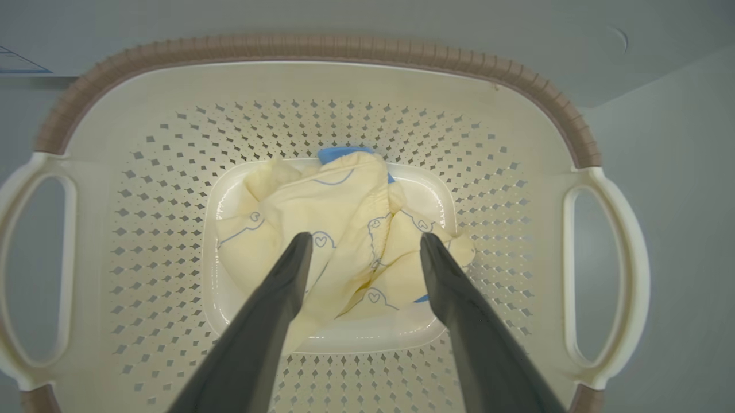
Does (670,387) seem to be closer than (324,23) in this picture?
No

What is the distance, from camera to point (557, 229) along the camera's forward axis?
0.484 feet

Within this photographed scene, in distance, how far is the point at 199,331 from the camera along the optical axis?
240 millimetres

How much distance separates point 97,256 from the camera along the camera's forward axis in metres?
0.18

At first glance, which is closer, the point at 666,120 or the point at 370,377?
the point at 370,377

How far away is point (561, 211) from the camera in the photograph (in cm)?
14.4

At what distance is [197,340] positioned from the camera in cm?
23.4

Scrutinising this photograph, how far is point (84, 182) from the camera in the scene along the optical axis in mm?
174

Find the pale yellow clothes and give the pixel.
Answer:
(344, 213)

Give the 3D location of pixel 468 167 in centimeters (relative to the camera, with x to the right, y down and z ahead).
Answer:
(7.5, -2.4, 20.7)

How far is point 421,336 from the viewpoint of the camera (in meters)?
0.25

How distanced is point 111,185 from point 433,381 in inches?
10.57

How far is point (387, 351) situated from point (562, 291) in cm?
15.9

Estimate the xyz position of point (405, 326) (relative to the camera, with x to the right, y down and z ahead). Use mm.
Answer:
(36, 118, 260)

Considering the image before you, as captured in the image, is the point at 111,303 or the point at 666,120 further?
the point at 666,120

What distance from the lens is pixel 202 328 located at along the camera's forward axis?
245mm

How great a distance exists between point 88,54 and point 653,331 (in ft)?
2.17

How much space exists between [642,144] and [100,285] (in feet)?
1.95
